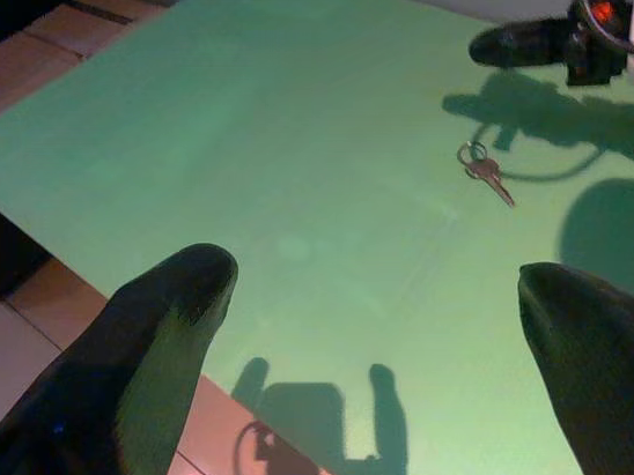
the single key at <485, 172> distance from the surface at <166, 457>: 0.351 m
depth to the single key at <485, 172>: 0.375 m
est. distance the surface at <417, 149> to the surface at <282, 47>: 0.206 m
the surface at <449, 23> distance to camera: 0.495 m
